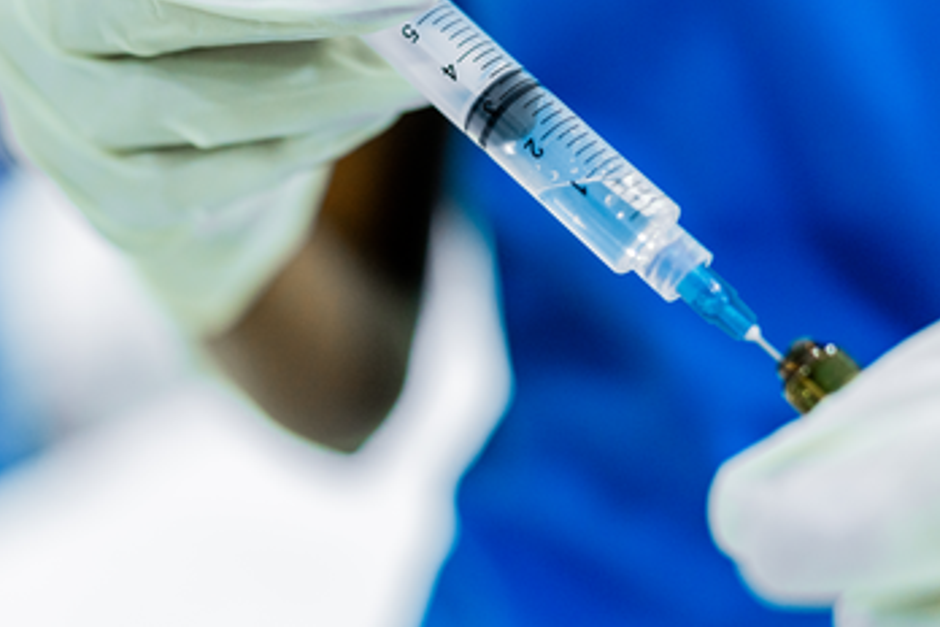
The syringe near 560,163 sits 22.4 cm from the camera.
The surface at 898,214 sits 23.1 cm from the camera.
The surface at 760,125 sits 24.2 cm from the camera.
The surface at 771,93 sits 24.0 cm from the camera.
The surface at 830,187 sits 23.6 cm from the camera.
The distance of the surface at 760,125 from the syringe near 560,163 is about 4.2 cm.
